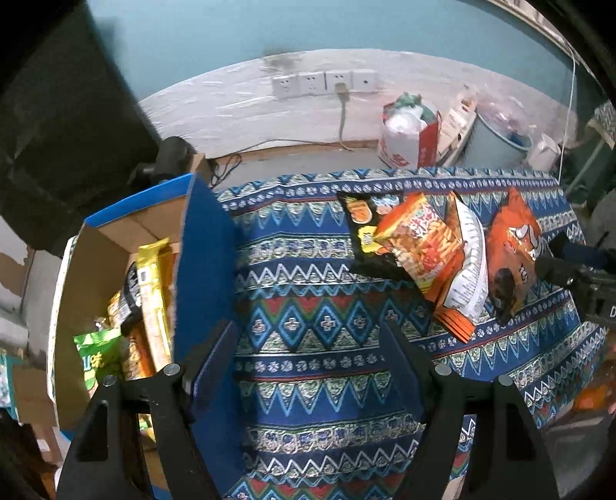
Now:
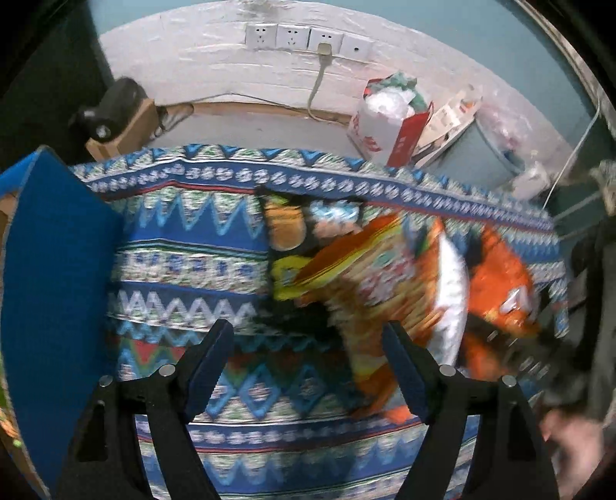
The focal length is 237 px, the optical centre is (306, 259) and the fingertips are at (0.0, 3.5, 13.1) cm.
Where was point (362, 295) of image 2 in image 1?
[412, 234]
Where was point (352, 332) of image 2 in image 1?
[413, 263]
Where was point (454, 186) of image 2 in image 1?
[460, 171]
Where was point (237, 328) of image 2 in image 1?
[340, 280]
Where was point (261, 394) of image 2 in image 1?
[360, 324]
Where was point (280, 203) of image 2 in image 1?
[352, 200]
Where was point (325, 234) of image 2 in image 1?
[383, 212]
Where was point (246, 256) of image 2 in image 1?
[337, 237]
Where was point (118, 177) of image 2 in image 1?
[228, 203]
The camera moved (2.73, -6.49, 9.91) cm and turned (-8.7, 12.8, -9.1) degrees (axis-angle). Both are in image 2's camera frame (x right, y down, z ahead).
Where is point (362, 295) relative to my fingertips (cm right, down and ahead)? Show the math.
Match in image 1: (412, 234)
Lens distortion: small
Corrected for the turn = (412, 234) rotated by (8.7, -12.8, 9.1) degrees = (360, 212)
Parallax in y = 212 - 295 = -83 px
Pixels from centre = 212 - 259 = -47 px
Depth = (focal length * move down - pixels from centre * move ahead) / parallax = (237 * (-6.49) - (-47) * 9.91) / (-83) = (-1538.13 - (-465.77)) / (-83) = -1072.36 / (-83) = 12.9 cm
Right of the camera = (x - centre x) * depth / focal length = (362 - 306) * 12.9 / 237 = 3.0 cm
Down from the camera = (y - centre y) * depth / focal length = (295 - 259) * 12.9 / 237 = 2.0 cm
From the fingertips = (right, down, depth) - fingertips = (3.0, 2.0, 12.9) - (0.0, 3.5, 13.1) = (3.0, -1.5, -0.2) cm
Would closing now pinch that exact spot? maybe
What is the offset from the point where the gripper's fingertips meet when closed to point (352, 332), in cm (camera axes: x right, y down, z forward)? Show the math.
Match in image 1: (413, 263)
Lens distortion: small
Corrected for the turn = (413, 263) rotated by (8.7, -12.8, 9.1) degrees = (356, 240)
Parallax in y = 240 - 332 = -92 px
Pixels from centre = 240 - 259 = -19 px
Depth = (focal length * move down - pixels from centre * move ahead) / parallax = (237 * (-6.49) - (-19) * 9.91) / (-92) = (-1538.13 - (-188.29)) / (-92) = -1349.84 / (-92) = 14.7 cm
Right of the camera: about 3.0 cm
Down from the camera: about 4.7 cm
From the fingertips = (right, down, depth) - fingertips = (3.0, 4.7, 14.7) - (0.0, 3.5, 13.1) = (3.0, 1.2, 1.6) cm
Would closing now pinch that exact spot? maybe
